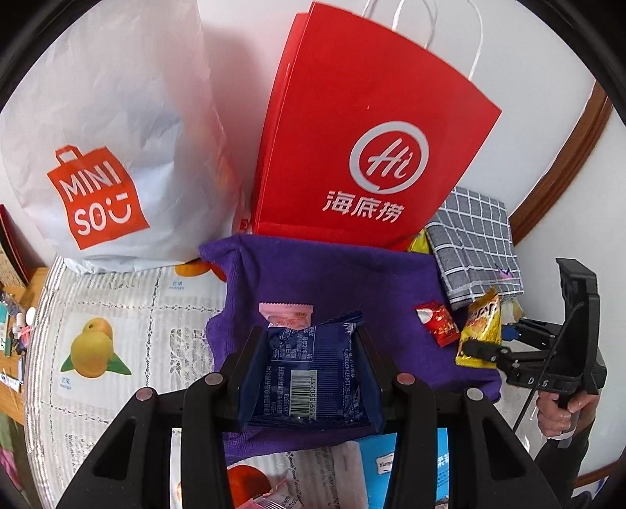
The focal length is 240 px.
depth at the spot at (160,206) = 16.0 cm
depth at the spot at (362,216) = 26.4 cm
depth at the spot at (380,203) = 25.0 cm
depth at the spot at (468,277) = 29.6 cm
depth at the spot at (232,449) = 12.8 cm
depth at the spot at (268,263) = 26.3 cm
